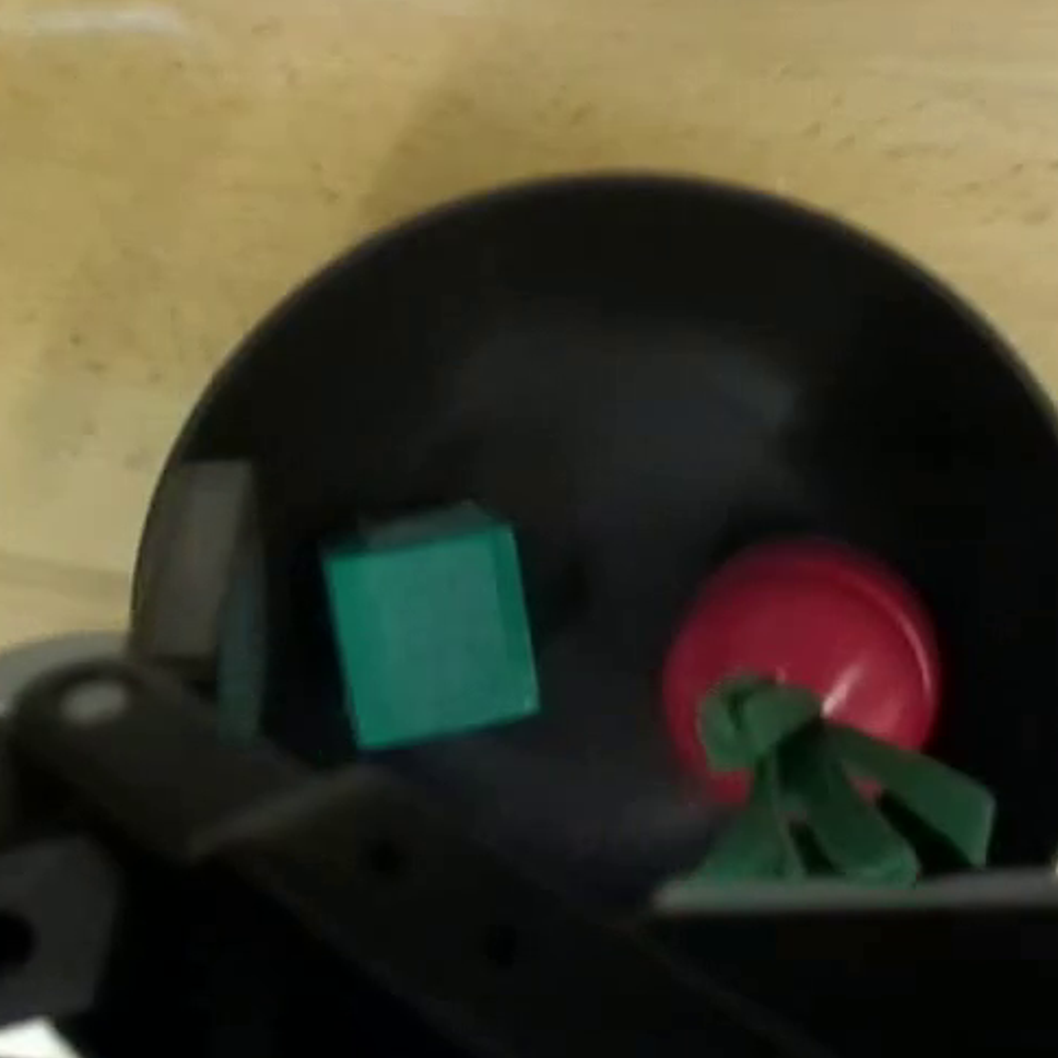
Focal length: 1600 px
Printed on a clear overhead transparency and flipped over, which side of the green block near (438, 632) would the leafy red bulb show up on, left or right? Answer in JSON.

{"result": "left"}

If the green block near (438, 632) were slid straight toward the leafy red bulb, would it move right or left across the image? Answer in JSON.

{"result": "right"}

